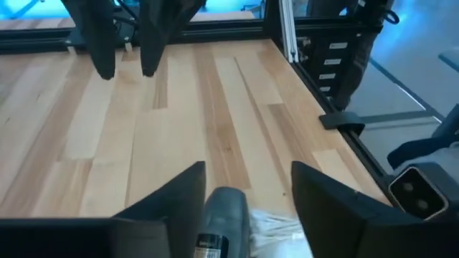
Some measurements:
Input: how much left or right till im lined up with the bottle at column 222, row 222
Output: Left 1.7 centimetres.
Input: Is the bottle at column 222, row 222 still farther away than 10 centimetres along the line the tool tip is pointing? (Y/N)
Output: N.
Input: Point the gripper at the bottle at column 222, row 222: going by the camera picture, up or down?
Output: Down.
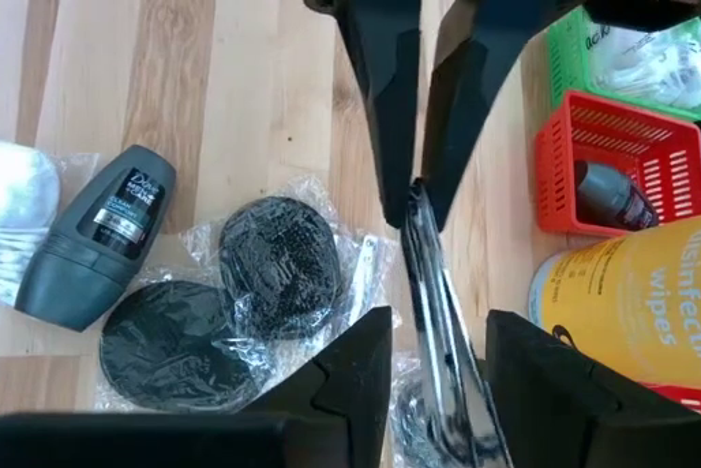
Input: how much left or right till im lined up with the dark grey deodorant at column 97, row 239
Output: Left 16.7 centimetres.
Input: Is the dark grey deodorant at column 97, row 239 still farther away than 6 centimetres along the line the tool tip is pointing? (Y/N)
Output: Y.
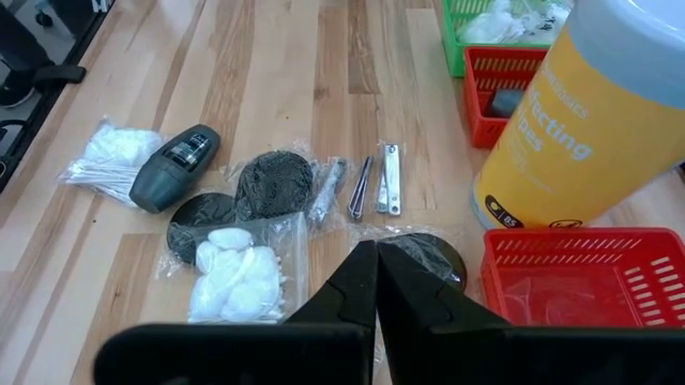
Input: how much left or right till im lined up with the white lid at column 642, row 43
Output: Right 12.7 centimetres.
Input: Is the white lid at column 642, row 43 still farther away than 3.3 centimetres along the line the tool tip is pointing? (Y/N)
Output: Y.
